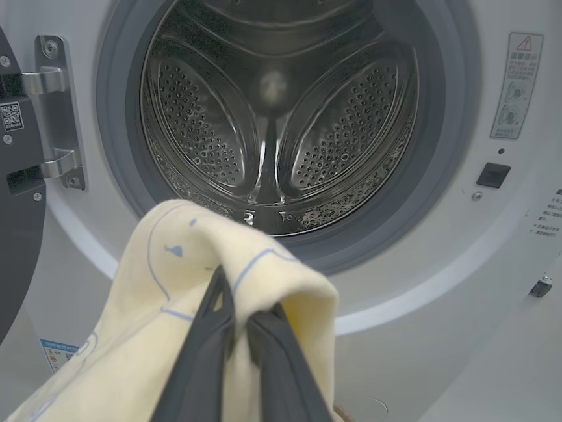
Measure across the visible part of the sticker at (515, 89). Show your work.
True span ≈ 7.7 cm
Edges: (506, 138), (527, 34)
Span in pixels = √((527 - 506)² + (138 - 34)²) = 106 px
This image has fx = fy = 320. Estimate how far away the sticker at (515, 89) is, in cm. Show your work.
Depth = focal length · true span / span in pixels = 320 · 7.7 / 106 = 23.2 cm
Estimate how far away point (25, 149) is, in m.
0.254
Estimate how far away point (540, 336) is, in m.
0.744
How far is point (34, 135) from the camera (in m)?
0.256
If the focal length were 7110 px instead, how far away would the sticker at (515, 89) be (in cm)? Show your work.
Depth = focal length · true span / span in pixels = 7110 · 7.7 / 106 = 516.5 cm
